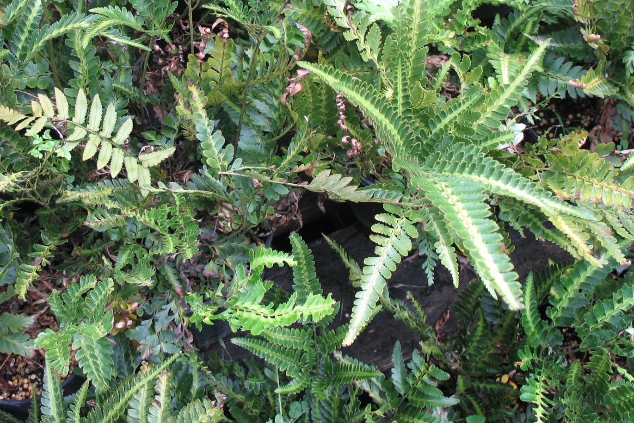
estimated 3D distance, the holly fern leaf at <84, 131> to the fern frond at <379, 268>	0.243 metres.
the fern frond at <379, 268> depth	0.618 metres.
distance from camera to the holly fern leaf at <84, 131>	0.628 metres.
